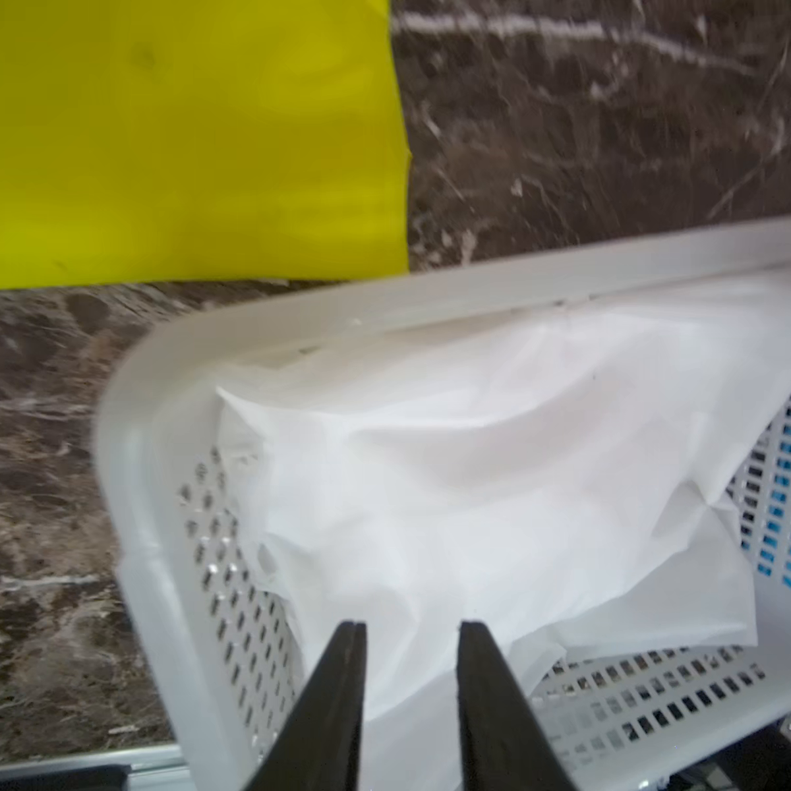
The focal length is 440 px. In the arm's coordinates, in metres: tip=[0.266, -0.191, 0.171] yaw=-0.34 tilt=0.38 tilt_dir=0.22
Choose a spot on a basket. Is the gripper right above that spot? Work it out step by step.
Basket: pixel (635, 715)
Where the gripper would land: (338, 456)
Gap right in the image ≈ 0.168 m
Gap up in the image ≈ -0.173 m
Image right, in the arm's axes = (cos(yaw), sin(yaw)) = (cos(-0.34), sin(-0.34)) = (0.943, -0.333)
Image up, in the arm's axes = (-sin(yaw), cos(yaw)) = (0.333, 0.943)
Move = gap right × image right + gap up × image up = 0.168 × (0.943, -0.333) + (-0.173) × (0.333, 0.943) = (0.101, -0.219) m
New position = tip + move = (0.266, -0.191) + (0.101, -0.219) = (0.367, -0.410) m
Distance to move = √(0.101² + (-0.219)²) = 0.241 m
Lined up (within 0.02 m)? 0.241 ≥ 0.02, so no
